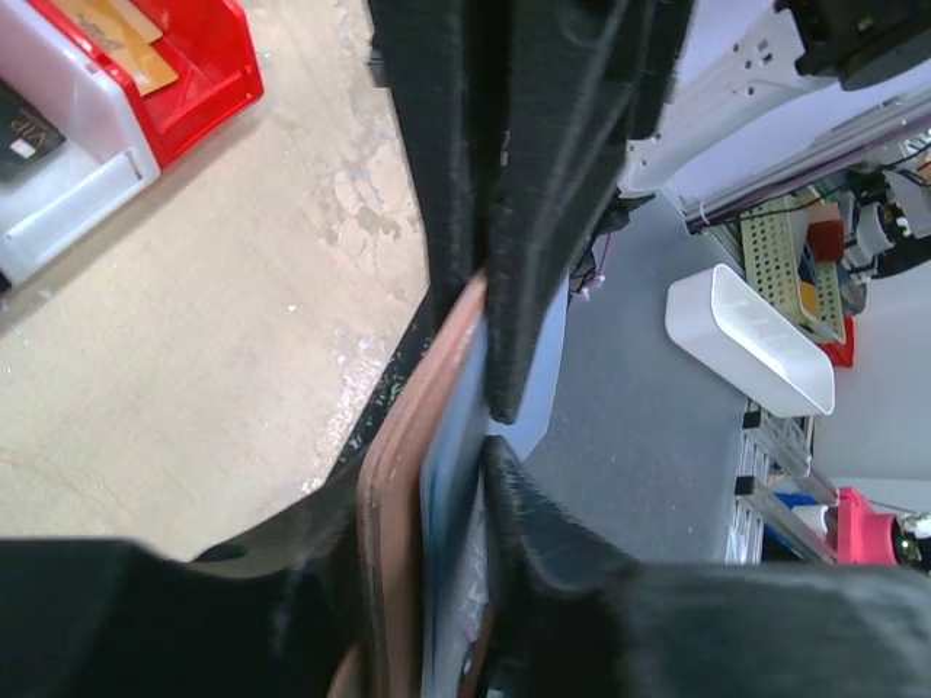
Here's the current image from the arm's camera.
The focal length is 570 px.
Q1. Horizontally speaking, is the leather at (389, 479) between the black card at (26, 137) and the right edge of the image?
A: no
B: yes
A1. B

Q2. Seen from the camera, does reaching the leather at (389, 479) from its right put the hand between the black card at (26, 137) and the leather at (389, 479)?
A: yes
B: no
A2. B

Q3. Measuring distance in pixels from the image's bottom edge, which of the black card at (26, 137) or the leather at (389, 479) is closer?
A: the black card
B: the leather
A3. B

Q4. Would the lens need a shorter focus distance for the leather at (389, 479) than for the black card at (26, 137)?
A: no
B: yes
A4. B

